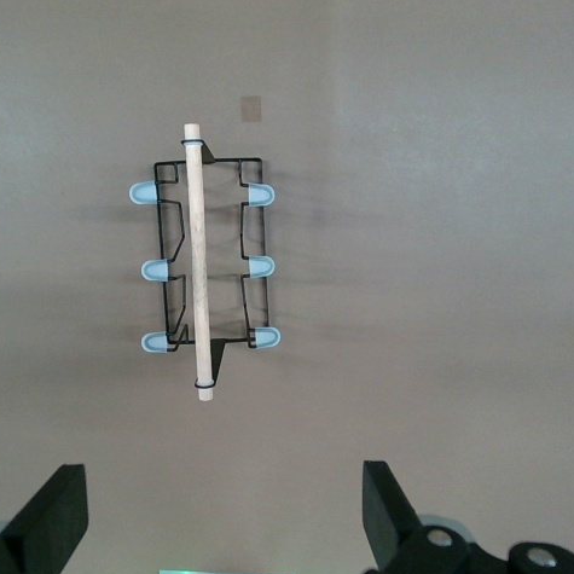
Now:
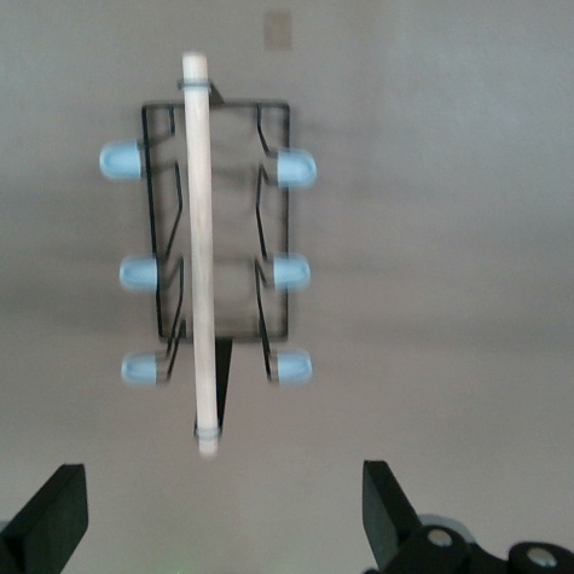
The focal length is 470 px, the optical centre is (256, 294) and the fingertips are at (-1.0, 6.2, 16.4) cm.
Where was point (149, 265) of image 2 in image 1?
[162, 263]
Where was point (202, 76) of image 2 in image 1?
[197, 135]
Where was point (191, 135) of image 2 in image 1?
[190, 173]
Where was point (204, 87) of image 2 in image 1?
[199, 142]
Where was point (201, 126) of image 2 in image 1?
[196, 167]
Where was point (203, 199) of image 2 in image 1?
[199, 214]
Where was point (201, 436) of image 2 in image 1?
[199, 385]
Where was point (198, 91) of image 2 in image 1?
[195, 144]
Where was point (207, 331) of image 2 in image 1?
[202, 301]
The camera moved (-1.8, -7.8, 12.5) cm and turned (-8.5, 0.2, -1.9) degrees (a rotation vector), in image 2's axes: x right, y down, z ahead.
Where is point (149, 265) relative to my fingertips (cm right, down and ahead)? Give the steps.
Same point in image 1: (162, 263)
Lens distortion: small
With the camera's turn undone = (162, 263) rotated by (8.5, -0.2, 1.9) degrees = (161, 188)
Disparity in y = 188 - 265 = -77 px
Pixels from centre = 188 - 294 = -106 px
Depth = (focal length * move down - pixels from centre * move ahead) / disparity = (470 * (-7.8) - (-106) * 12.5) / (-77) = (-3666 - (-1325)) / (-77) = -2341 / (-77) = 30.4 cm
Right of the camera = (x - centre x) * depth / focal length = (149 - 256) * 30.4 / 470 = -6.9 cm
Down from the camera = (y - centre y) * depth / focal length = (265 - 294) * 30.4 / 470 = -1.9 cm
From the fingertips = (right, down, depth) - fingertips = (-6.9, -1.9, 30.4) - (-1.0, 6.2, 16.4) = (-5.9, -8.1, 14.0) cm
Between the fingers? no
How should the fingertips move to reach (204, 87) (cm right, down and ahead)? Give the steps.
Same point in image 1: (199, 142)
Lens distortion: small
With the camera's turn undone = (199, 142) rotated by (8.5, -0.2, 1.9) degrees = (200, 58)
Disparity in y = 58 - 87 = -29 px
Pixels from centre = 58 - 294 = -236 px
Depth = (focal length * move down - pixels from centre * move ahead) / disparity = (470 * (-7.8) - (-236) * 12.5) / (-29) = (-3666 - (-2950)) / (-29) = -716 / (-29) = 24.7 cm
Right of the camera = (x - centre x) * depth / focal length = (204 - 256) * 24.7 / 470 = -2.7 cm
Down from the camera = (y - centre y) * depth / focal length = (87 - 294) * 24.7 / 470 = -10.9 cm
From the fingertips = (right, down, depth) - fingertips = (-2.7, -10.9, 24.7) - (-1.0, 6.2, 16.4) = (-1.7, -17.1, 8.3) cm
Between the fingers? no
